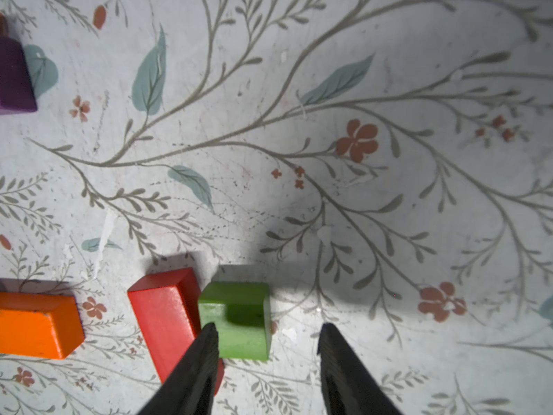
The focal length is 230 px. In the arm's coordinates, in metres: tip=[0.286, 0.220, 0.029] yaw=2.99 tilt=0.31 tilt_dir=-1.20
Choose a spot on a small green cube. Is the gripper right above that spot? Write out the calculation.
Small green cube: at (235, 306)
Going straight down, the gripper lands at: (280, 304)
Error right in the picture ≈ -0.018 m
Error up in the picture ≈ 0.007 m
Picture right, in the arm's axes = (cos(yaw), sin(yaw)) = (cos(2.99), sin(2.99)) = (-0.989, 0.151)
Picture up, in the arm's axes = (-sin(yaw), cos(yaw)) = (-0.151, -0.989)
Move = error right * picture right + error up * picture up = -0.018 * (-0.989, 0.151) + 0.007 * (-0.151, -0.989) = (0.017, -0.010) m
Goal = tip + move = (0.286, 0.220) + (0.017, -0.010) = (0.303, 0.210) m
Distance to move = sqrt(0.017^2 + (-0.010)^2) = 0.01972 m
Lined up (within 0.02 m)? 0.01972 < 0.02, so yes
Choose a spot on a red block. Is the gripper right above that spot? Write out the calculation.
Red block: at (163, 296)
Going straight down, the gripper lands at: (280, 304)
Error right in the picture ≈ -0.053 m
Error up in the picture ≈ 0.008 m
Picture right, in the arm's axes = (cos(yaw), sin(yaw)) = (cos(2.99), sin(2.99)) = (-0.989, 0.151)
Picture up, in the arm's axes = (-sin(yaw), cos(yaw)) = (-0.151, -0.989)
Move = error right * picture right + error up * picture up = -0.053 * (-0.989, 0.151) + 0.008 * (-0.151, -0.989) = (0.051, -0.016) m
Goal = tip + move = (0.286, 0.220) + (0.051, -0.016) = (0.337, 0.204) m
Distance to move = sqrt(0.051^2 + (-0.016)^2) = 0.053 m
Lined up (within 0.02 m)? 0.053 >= 0.02, so no
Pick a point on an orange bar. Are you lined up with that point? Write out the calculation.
Orange bar: at (13, 323)
Going straight down, the gripper lands at: (280, 304)
Error right in the picture ≈ -0.146 m
Error up in the picture ≈ -0.018 m
Picture right, in the arm's axes = (cos(yaw), sin(yaw)) = (cos(2.99), sin(2.99)) = (-0.989, 0.151)
Picture up, in the arm's axes = (-sin(yaw), cos(yaw)) = (-0.151, -0.989)
Move = error right * picture right + error up * picture up = -0.146 * (-0.989, 0.151) + (-0.018) * (-0.151, -0.989) = (0.147, -0.004) m
Goal = tip + move = (0.286, 0.220) + (0.147, -0.004) = (0.433, 0.216) m
Distance to move = sqrt(0.147^2 + (-0.004)^2) = 0.147 m
Lined up (within 0.02 m)? 0.147 >= 0.02, so no
